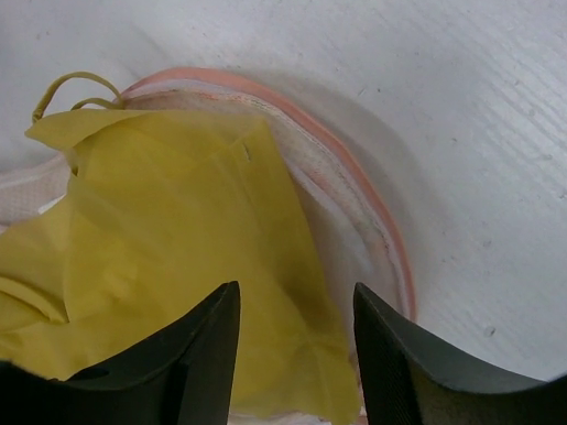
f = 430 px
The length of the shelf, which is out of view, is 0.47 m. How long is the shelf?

The shelf is 0.47 m long.

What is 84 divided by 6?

84 divided by 6 is 14.

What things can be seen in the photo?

There is a yellow piece of fabric with thin straps, a pale mesh item with a pink rim, a white surface and two black gripper fingers.

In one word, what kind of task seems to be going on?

Laundry

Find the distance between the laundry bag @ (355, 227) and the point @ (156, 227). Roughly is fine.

8 cm

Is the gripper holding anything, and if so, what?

It doesn't seem to be holding anything, as its two fingers are apart over the yellow fabric.

